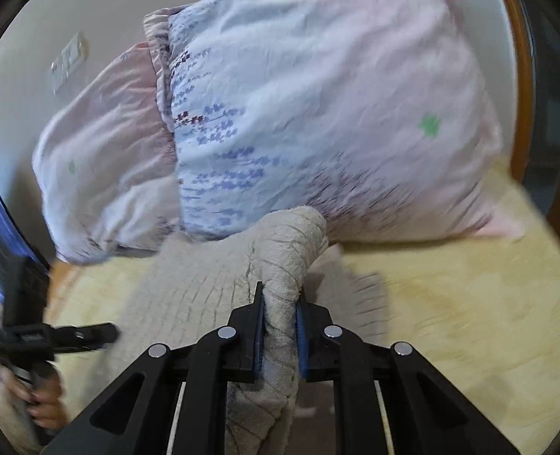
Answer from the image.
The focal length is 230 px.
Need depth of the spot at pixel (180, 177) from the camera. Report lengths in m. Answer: ~0.279 meters
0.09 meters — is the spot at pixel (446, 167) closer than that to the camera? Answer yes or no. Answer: no
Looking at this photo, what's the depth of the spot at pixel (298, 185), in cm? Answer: ~21.8 centimeters
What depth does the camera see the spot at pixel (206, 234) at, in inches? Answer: ~11.2 inches
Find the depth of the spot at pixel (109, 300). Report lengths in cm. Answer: ~28.8 centimeters
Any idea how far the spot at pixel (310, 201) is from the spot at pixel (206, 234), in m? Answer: ~0.144 meters
